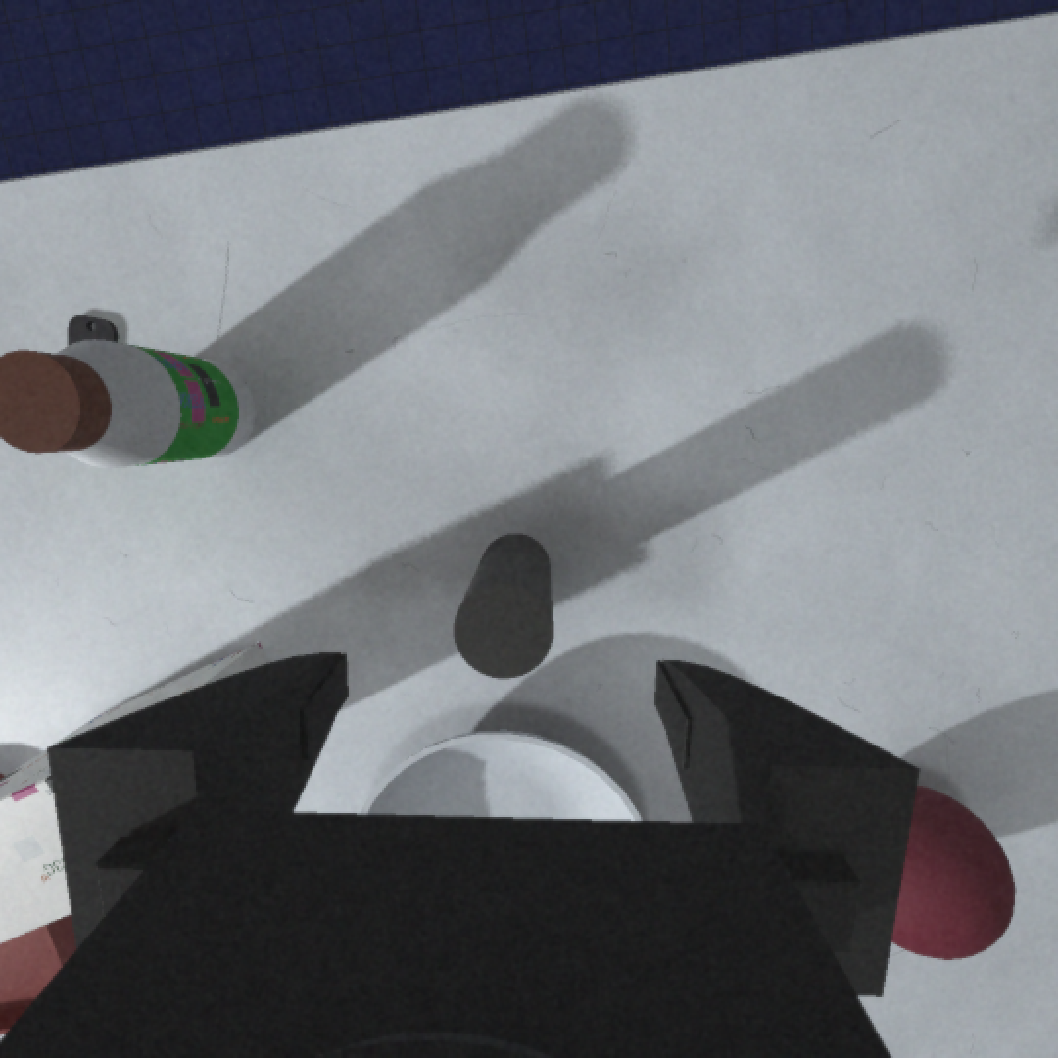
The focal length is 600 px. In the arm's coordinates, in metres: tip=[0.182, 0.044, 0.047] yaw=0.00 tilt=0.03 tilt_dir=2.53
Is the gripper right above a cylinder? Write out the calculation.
Cylinder: at (506, 610)
Going straight down, the gripper lands at: (510, 623)
Offset right in the picture ≈ -0.001 m
Offset up in the picture ≈ 0.005 m
Picture right, in the arm's axes = (cos(yaw), sin(yaw)) = (cos(0.00), sin(0.00)) = (1.000, 0.000)
Picture up, in the arm's axes = (-sin(yaw), cos(yaw)) = (0.000, 1.000)
Move = offset right × picture right + offset up × picture up = -0.001 × (1.000, 0.000) + 0.005 × (0.000, 1.000) = (-0.001, 0.005) m
Target = tip + move = (0.182, 0.044) + (-0.001, 0.005) = (0.181, 0.049) m
Distance to move = √((-0.001)² + 0.005²) = 0.005 m
Lined up (within 0.02 m)? 0.005 < 0.02, so yes
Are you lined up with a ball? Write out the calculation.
Ball: at (951, 882)
Going straight down, the gripper lands at: (510, 623)
Offset right in the picture ≈ 0.171 m
Offset up in the picture ≈ -0.108 m
Picture right, in the arm's axes = (cos(yaw), sin(yaw)) = (cos(0.00), sin(0.00)) = (1.000, 0.000)
Picture up, in the arm's axes = (-sin(yaw), cos(yaw)) = (0.000, 1.000)
Move = offset right × picture right + offset up × picture up = 0.171 × (1.000, 0.000) + (-0.108) × (0.000, 1.000) = (0.171, -0.108) m
Target = tip + move = (0.182, 0.044) + (0.171, -0.108) = (0.353, -0.064) m
Distance to move = √(0.171² + (-0.108)²) = 0.202 m
Lined up (within 0.02 m)? 0.202 ≥ 0.02, so no
